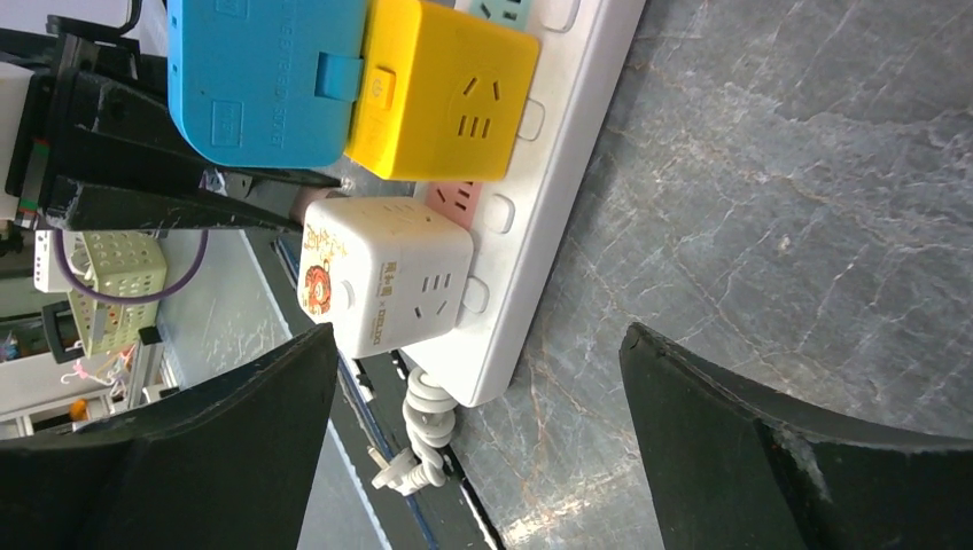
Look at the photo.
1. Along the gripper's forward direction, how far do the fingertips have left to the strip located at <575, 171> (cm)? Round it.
roughly 9 cm
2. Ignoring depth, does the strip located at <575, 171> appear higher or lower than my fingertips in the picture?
higher
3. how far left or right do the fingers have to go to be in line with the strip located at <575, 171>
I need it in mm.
40 mm to the right
